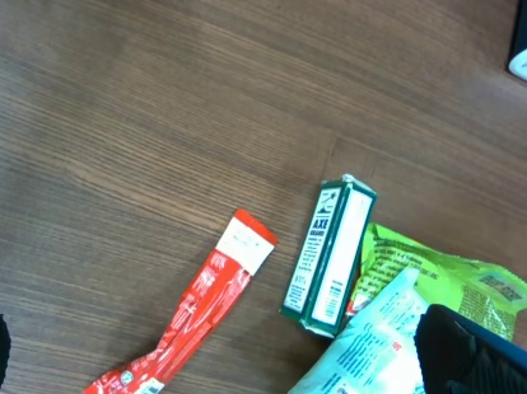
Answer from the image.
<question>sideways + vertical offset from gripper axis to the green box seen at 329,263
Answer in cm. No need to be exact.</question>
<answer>7 cm to the right / 8 cm down</answer>
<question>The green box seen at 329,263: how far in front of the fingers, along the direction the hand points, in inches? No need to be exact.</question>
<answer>5 in</answer>
